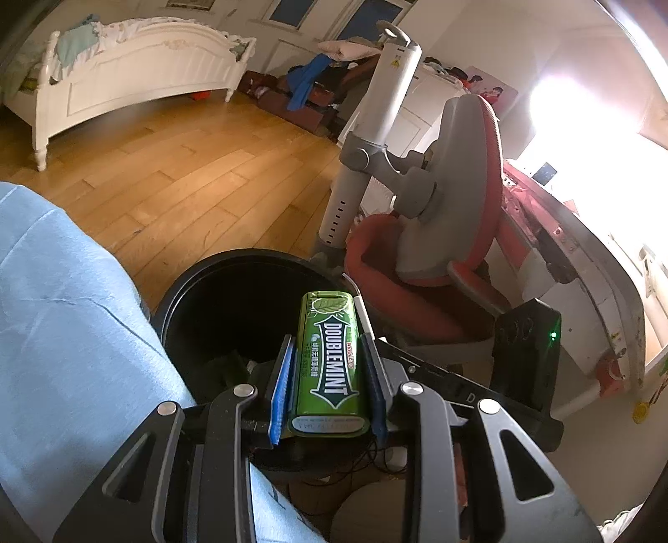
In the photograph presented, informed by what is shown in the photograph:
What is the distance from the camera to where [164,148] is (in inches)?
42.55

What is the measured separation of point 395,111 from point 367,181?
18.2cm

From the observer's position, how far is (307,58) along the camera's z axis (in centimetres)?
220.9

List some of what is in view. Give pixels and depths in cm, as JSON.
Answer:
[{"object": "green plastic gum box", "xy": [330, 361], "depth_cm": 10.1}]

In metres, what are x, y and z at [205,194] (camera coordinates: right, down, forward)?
(-0.559, -0.387, 1.031)

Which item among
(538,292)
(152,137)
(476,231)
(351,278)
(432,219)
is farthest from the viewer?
(152,137)

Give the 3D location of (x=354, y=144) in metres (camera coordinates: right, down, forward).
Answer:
(0.057, -0.287, 0.495)

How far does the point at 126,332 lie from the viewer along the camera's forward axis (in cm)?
9.4

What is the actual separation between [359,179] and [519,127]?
82.06 inches

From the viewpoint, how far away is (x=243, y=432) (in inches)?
2.56

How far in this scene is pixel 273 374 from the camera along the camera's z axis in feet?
0.292

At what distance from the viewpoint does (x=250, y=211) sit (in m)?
1.107

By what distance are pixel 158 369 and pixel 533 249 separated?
368mm

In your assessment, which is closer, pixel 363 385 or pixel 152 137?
pixel 363 385

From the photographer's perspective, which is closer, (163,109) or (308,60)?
(163,109)

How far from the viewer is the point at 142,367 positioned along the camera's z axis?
0.294 feet

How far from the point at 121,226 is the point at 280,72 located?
2.896 m

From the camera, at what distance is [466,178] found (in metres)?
0.366
